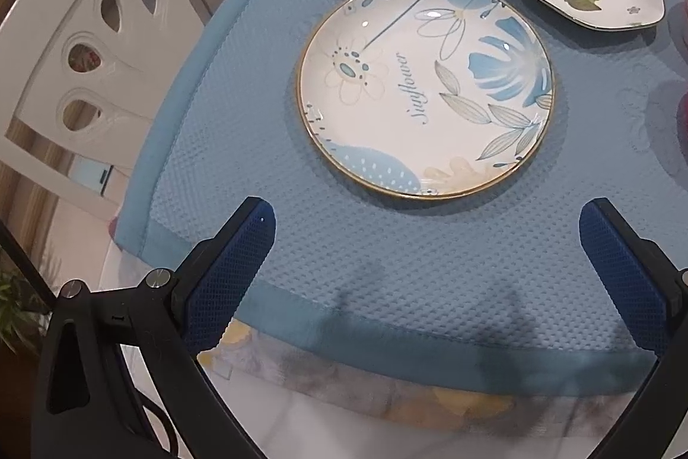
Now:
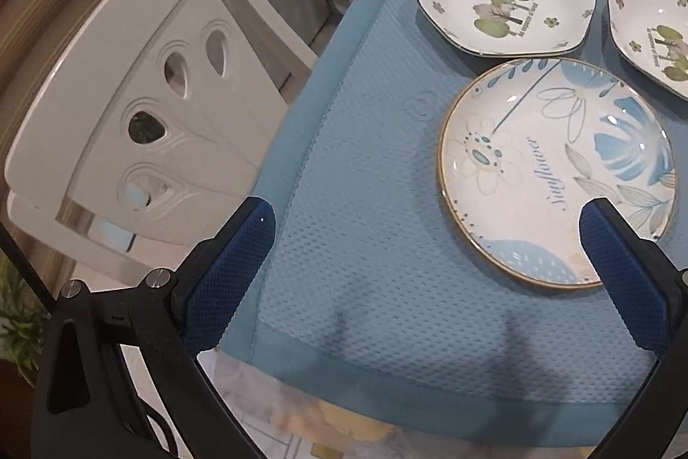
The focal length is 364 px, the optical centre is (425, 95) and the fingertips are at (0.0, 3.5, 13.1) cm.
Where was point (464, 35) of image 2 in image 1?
out of view
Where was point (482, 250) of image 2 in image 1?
[326, 153]
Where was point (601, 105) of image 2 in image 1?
[481, 26]
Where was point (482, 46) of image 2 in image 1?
out of view
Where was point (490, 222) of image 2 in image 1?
[343, 130]
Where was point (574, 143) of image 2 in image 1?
[445, 60]
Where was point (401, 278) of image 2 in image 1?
[264, 182]
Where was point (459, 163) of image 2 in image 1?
[323, 74]
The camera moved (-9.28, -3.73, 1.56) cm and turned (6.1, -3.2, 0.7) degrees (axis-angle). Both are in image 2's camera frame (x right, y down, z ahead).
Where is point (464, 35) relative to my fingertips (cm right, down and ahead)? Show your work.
Match in image 1: out of view, so can't triangulate
Depth ≈ 36.4 cm
Right of the camera = (x - centre x) * depth / focal length = (464 - 425) * 36.4 / 364 = 3.9 cm
Down from the camera = (y - centre y) * depth / focal length = (35 - 95) * 36.4 / 364 = -6.0 cm
From the fingertips = (right, down, depth) - fingertips = (3.9, -6.0, 36.4) - (0.0, 3.5, 13.1) = (3.9, -9.5, 23.3) cm
Between the fingers? no
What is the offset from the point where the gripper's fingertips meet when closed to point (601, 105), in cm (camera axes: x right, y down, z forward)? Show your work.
Match in image 1: (481, 26)
Lens distortion: too large to triangulate
Depth ≈ 30.8 cm
Right of the camera ≈ 16.2 cm
Down from the camera ≈ 0.9 cm
From the fingertips = (right, down, depth) - fingertips = (16.2, 0.9, 30.8) - (0.0, 3.5, 13.1) = (16.2, -2.6, 17.7) cm
Between the fingers? no
